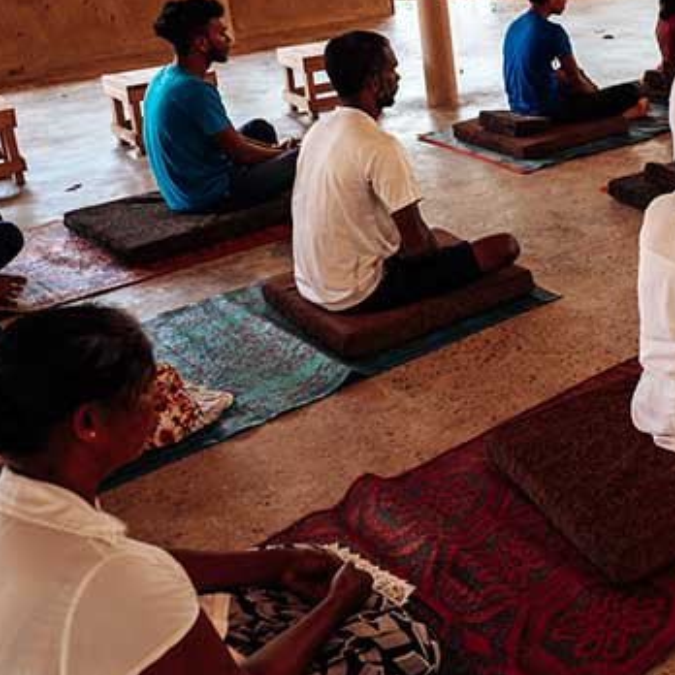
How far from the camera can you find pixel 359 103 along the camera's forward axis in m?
3.92

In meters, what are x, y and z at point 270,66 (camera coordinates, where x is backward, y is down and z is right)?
(-10.69, -2.78, -0.69)

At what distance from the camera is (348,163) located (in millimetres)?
3780

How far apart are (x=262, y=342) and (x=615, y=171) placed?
2781mm

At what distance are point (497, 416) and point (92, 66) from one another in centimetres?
912

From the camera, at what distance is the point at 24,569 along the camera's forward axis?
1.62 metres

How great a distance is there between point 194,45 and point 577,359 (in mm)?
2535

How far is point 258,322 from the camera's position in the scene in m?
4.57

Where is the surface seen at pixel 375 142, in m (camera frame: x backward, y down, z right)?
(-3.75, -0.70, 0.13)

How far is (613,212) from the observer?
5.41 m

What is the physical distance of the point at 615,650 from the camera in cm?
253

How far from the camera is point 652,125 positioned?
6.90 meters

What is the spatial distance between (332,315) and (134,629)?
260 centimetres

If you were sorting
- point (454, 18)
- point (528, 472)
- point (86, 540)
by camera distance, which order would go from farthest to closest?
point (454, 18) > point (528, 472) > point (86, 540)

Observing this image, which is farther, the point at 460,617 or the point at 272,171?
the point at 272,171

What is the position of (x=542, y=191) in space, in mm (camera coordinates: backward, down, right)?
(-5909, -835, 1172)

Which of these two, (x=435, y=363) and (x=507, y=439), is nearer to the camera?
(x=507, y=439)

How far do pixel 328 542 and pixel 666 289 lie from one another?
1172 mm

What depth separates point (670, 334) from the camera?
2.73m

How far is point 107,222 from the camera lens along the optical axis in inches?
229

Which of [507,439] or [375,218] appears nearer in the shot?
[507,439]

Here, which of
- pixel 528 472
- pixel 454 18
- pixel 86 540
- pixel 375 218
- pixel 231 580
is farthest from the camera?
pixel 454 18

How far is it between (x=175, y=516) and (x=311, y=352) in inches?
41.5
